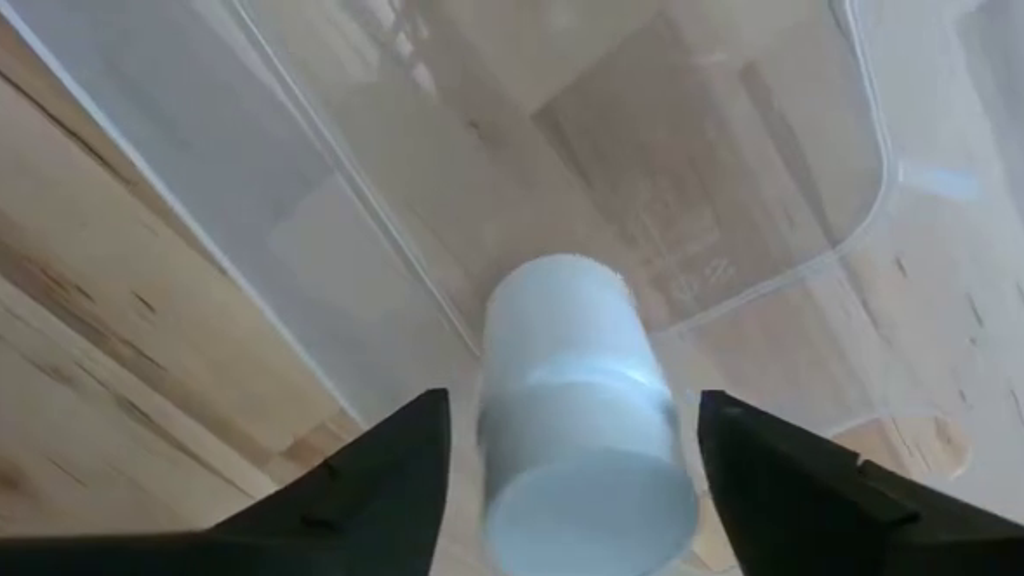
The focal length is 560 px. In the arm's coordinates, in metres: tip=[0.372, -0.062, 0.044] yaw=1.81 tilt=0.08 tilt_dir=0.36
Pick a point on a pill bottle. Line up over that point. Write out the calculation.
Pill bottle: at (583, 427)
Going straight down, the gripper lands at: (585, 407)
Error right in the picture ≈ -0.002 m
Error up in the picture ≈ 0.009 m (measured parallel to the ground, though from here the point appears below the landing spot)
Picture right, in the arm's axes = (cos(yaw), sin(yaw)) = (cos(1.81), sin(1.81)) = (-0.237, 0.972)
Picture up, in the arm's axes = (-sin(yaw), cos(yaw)) = (-0.972, -0.237)
Move = error right · picture right + error up · picture up = -0.002 · (-0.237, 0.972) + 0.009 · (-0.972, -0.237) = (-0.008, -0.004) m
New position = tip + move = (0.372, -0.062) + (-0.008, -0.004) = (0.364, -0.066) m
Distance to move = √((-0.008)² + (-0.004)²) = 0.009 m
Lined up to begin with (within 0.02 m)? 0.009 < 0.02, so yes
